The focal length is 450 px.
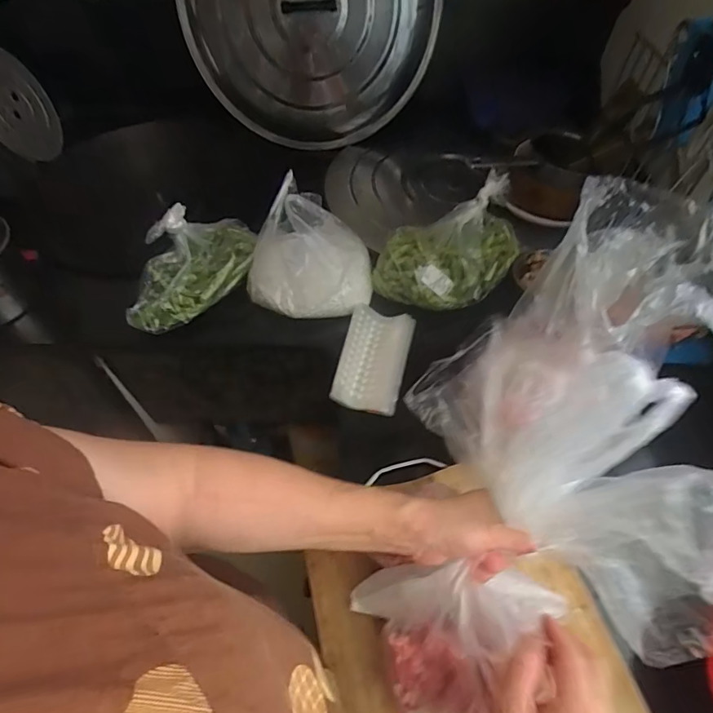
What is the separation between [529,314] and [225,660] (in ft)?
1.473

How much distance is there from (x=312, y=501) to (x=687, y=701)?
53.2cm

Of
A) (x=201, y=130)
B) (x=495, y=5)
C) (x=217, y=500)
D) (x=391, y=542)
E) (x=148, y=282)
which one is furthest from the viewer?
(x=201, y=130)

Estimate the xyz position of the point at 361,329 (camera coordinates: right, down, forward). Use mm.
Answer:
(8, -42, 700)

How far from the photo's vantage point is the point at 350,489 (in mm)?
403

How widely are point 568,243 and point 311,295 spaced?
36.5 centimetres

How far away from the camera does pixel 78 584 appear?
20.5 centimetres

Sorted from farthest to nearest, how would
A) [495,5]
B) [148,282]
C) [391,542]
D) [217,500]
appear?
[495,5]
[148,282]
[391,542]
[217,500]

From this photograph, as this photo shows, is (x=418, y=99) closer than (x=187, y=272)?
No

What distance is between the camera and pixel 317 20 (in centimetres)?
84.5

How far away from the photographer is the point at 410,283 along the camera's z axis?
0.715 m

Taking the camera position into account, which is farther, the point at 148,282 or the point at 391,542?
the point at 148,282

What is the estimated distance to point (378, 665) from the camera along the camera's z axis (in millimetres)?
458

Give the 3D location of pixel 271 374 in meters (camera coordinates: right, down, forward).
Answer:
(-0.172, 0.037, 0.910)

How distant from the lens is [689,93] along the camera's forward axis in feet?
1.818

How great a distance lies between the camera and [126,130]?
112.2 cm

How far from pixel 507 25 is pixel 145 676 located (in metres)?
1.119

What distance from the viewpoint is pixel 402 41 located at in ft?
3.087

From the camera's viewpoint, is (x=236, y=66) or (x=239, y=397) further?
(x=236, y=66)

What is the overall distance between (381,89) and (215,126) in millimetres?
420

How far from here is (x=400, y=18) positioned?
911 millimetres

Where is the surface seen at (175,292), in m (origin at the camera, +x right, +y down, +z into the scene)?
(-0.284, -0.101, 0.711)

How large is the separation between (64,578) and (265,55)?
1.096 meters
